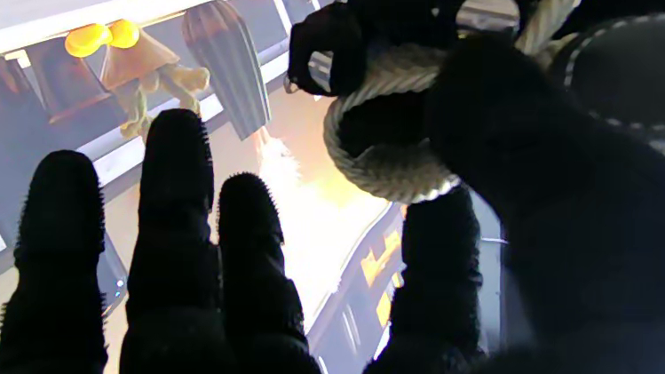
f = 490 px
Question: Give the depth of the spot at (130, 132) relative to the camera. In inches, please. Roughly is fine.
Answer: around 19 in

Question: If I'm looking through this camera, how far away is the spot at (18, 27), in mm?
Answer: around 386 mm

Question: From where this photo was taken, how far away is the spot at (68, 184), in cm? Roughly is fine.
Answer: around 10 cm

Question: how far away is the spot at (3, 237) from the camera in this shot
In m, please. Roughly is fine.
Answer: around 0.37 m

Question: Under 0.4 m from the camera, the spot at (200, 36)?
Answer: nope

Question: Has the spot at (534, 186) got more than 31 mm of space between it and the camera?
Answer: yep

